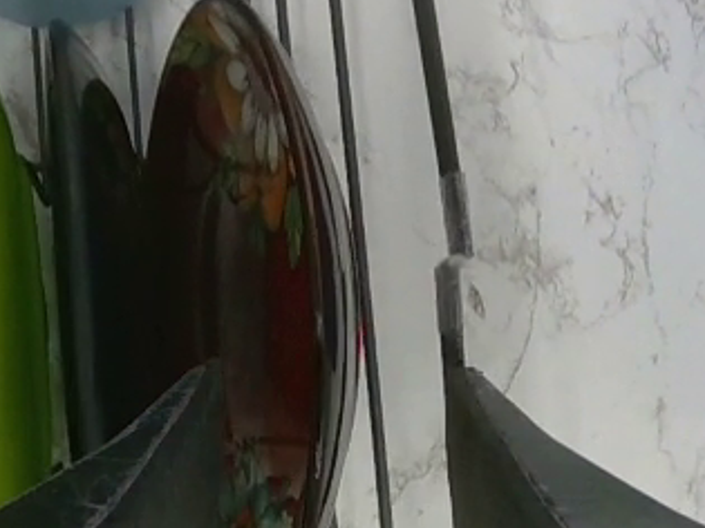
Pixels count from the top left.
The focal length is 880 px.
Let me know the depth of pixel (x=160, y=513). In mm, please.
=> 95 millimeters
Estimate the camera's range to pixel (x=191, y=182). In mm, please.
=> 224 millimeters
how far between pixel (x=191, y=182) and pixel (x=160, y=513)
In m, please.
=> 0.139 meters
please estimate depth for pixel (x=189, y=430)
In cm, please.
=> 11.4 centimeters
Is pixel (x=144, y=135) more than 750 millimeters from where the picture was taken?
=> nope
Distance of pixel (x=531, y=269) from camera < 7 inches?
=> nope
